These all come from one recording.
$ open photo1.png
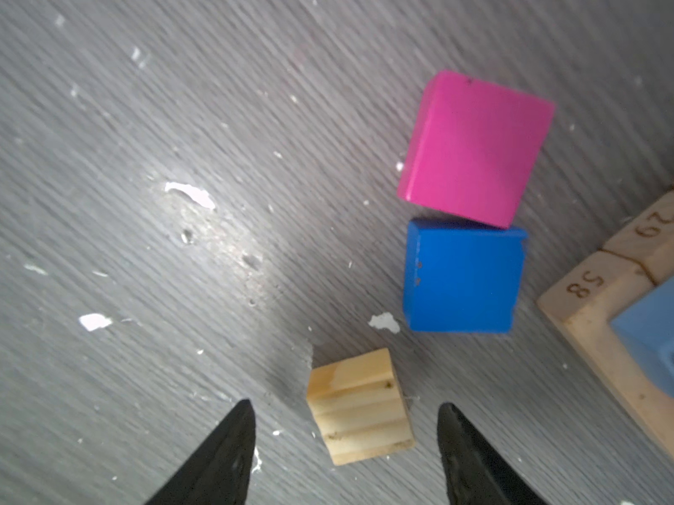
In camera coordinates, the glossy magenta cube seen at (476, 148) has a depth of 67 millimeters.
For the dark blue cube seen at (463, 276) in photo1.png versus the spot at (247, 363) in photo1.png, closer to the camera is the dark blue cube seen at (463, 276) in photo1.png.
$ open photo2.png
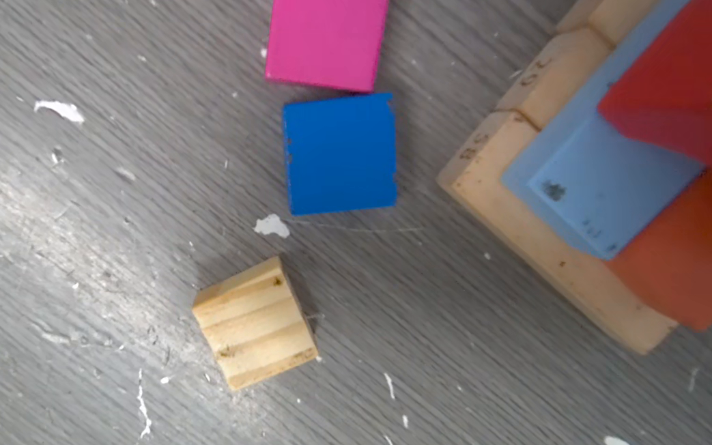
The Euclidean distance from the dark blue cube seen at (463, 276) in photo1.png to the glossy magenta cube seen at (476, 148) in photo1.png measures 31 millimeters.
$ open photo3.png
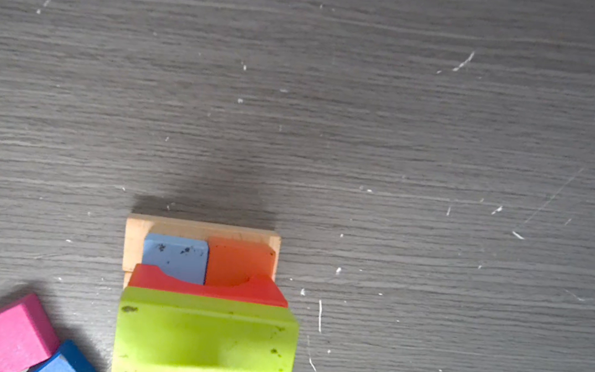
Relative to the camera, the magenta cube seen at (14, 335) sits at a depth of 146 millimeters.
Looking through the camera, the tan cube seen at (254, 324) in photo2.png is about 133 millimeters away.
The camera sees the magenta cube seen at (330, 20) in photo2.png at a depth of 120 millimeters.
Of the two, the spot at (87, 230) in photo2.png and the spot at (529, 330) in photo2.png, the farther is the spot at (529, 330) in photo2.png.
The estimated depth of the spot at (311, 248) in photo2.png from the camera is 146 millimeters.
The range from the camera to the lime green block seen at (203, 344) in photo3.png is 113 millimeters.
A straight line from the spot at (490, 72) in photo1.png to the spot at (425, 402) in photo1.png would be 102 millimeters long.
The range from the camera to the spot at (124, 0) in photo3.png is 163 millimeters.
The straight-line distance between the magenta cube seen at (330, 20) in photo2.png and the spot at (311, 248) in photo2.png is 62 millimeters.
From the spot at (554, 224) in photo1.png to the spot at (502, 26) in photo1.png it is 54 millimeters.
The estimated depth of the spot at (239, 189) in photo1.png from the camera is 88 millimeters.
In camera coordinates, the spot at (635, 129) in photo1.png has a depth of 75 millimeters.
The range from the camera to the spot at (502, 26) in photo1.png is 71 millimeters.
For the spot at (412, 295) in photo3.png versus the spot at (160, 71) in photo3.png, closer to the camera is the spot at (160, 71) in photo3.png.
